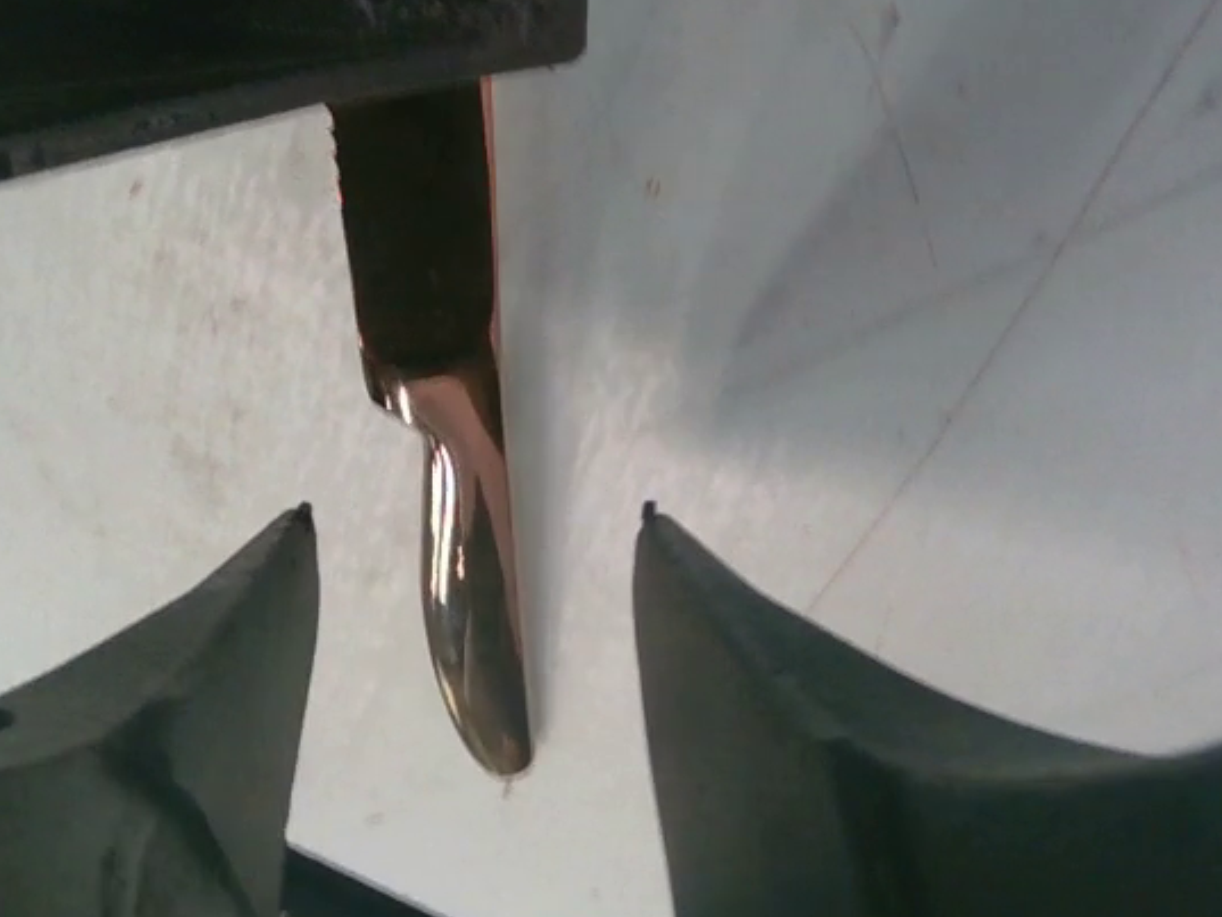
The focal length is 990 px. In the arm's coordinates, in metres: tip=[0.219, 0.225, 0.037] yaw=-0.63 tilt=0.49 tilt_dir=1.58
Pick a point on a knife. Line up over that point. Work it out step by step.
Knife: pixel (415, 139)
Where the gripper would land: (497, 490)
Gap right in the image: about -0.009 m
Gap up in the image: about 0.058 m
Image right, in the arm's axes = (cos(yaw), sin(yaw)) = (cos(-0.63), sin(-0.63)) = (0.808, -0.589)
Image up, in the arm's axes = (-sin(yaw), cos(yaw)) = (0.589, 0.808)
Move = gap right * image right + gap up * image up = -0.009 * (0.808, -0.589) + 0.058 * (0.589, 0.808) = (0.027, 0.052) m
Goal = tip + move = (0.219, 0.225) + (0.027, 0.052) = (0.246, 0.277) m
Distance to move = sqrt(0.027^2 + 0.052^2) = 0.059 m
Lined up already (within 0.02 m)? 0.059 >= 0.02, so no
